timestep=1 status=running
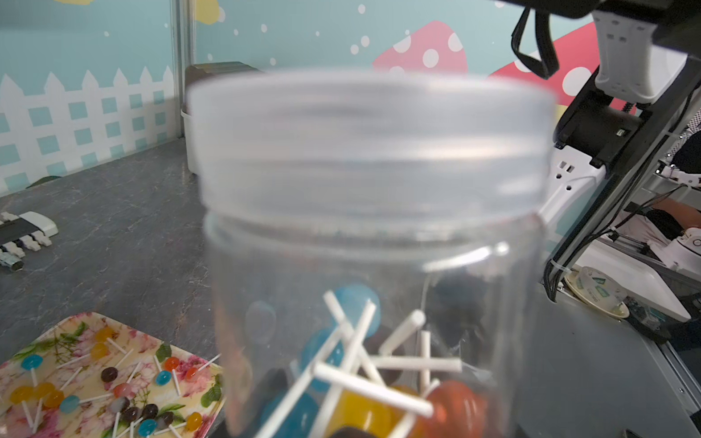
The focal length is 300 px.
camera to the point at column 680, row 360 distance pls Approximately 0.605 m.
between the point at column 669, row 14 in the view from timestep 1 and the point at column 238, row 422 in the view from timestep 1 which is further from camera The point at column 669, row 14 in the view from timestep 1 is deeper.
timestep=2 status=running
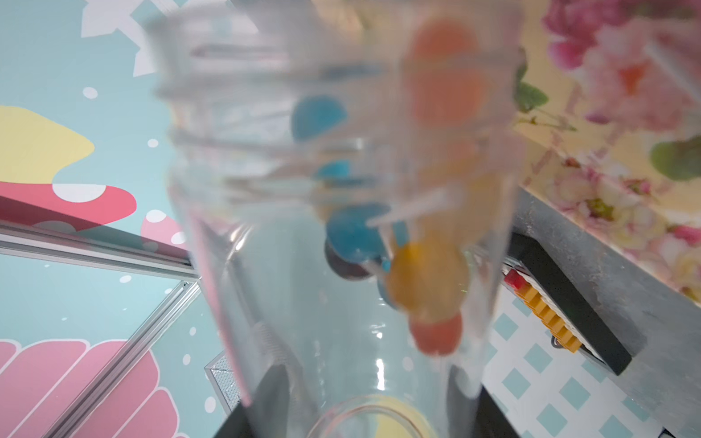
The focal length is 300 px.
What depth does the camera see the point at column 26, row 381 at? Roughly 0.590 m.
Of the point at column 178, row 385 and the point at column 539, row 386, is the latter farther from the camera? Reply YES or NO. NO
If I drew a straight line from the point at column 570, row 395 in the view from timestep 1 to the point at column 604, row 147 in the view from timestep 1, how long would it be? I get 0.377 m.
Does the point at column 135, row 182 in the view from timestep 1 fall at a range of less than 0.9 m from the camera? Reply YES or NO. YES
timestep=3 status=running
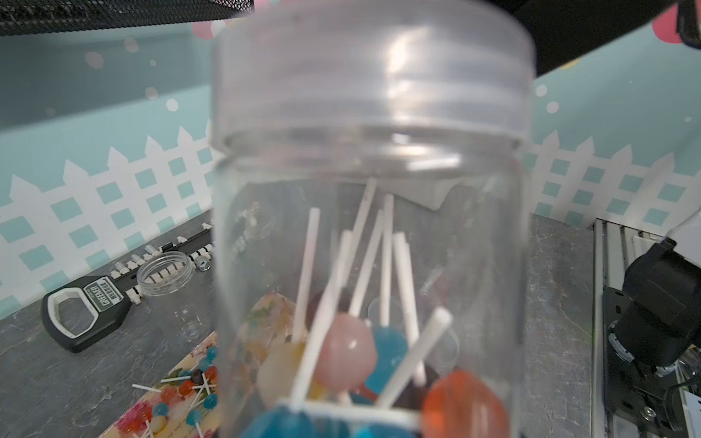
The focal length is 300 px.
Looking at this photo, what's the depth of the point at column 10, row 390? Looks like 0.362 m.
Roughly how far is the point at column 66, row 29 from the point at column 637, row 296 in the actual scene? Best guess: 0.656 m.
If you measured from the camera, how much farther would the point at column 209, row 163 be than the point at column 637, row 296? My estimate is 0.367 m.
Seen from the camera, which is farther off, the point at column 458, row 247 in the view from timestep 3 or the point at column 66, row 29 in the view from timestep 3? I'd go with the point at column 66, row 29 in the view from timestep 3.
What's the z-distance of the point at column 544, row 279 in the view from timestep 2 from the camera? 0.203 m or so.
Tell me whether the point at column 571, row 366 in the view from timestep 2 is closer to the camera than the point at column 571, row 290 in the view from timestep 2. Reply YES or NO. NO
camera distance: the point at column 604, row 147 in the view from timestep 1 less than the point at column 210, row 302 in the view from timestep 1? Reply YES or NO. YES
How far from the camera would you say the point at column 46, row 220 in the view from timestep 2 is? Close to 0.445 m.
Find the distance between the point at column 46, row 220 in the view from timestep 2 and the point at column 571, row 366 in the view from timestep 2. My estimate is 0.790 m.
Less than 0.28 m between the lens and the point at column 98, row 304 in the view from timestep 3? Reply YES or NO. NO
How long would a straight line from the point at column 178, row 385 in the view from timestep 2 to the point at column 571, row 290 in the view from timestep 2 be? Best guess: 0.757 m.
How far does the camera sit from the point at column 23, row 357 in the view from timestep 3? Approximately 0.394 m.
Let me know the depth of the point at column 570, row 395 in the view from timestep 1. I'd say 0.471 m.
